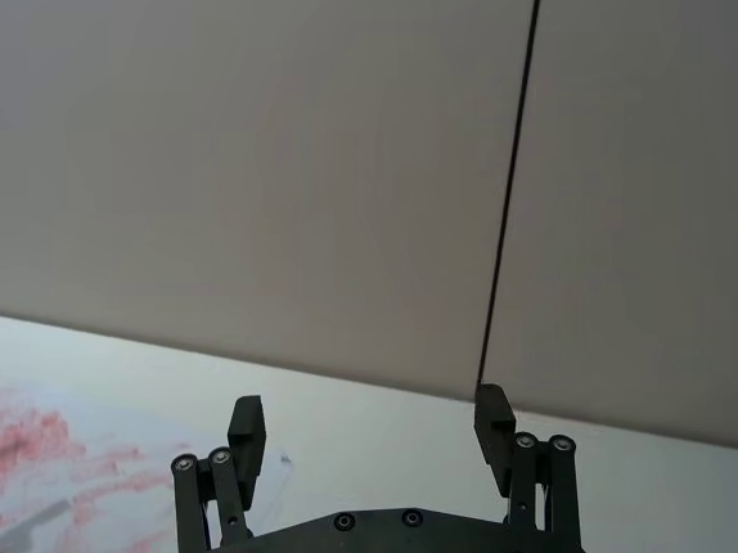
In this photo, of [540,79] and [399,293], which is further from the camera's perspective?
[399,293]

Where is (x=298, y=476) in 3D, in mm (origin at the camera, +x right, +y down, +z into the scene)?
(-54, 153, 386)

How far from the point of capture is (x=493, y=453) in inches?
6.19

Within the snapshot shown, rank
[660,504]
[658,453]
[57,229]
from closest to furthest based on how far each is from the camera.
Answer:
[660,504] → [658,453] → [57,229]

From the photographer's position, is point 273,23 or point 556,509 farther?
point 273,23

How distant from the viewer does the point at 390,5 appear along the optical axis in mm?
370

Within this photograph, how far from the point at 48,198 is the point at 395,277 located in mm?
356

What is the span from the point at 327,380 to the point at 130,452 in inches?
7.08

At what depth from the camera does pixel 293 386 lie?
0.477 m

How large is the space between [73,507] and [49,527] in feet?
0.059

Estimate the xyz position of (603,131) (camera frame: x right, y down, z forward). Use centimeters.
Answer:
(17.9, -11.0, 38.5)

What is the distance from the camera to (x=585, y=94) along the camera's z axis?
0.375 m

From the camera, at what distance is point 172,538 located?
1.089 feet

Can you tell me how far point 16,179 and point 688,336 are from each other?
64.5 centimetres

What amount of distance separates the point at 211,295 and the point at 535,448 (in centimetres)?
40.8

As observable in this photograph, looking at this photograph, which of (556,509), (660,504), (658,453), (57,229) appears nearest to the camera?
(556,509)

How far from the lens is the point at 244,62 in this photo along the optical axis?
1.359ft

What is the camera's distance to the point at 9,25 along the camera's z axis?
0.432 meters

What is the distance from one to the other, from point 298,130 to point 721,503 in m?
0.450

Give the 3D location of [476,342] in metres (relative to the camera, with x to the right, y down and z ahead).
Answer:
(0.100, 0.062, 0.472)

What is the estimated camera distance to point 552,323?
449mm

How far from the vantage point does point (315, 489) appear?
0.377 meters
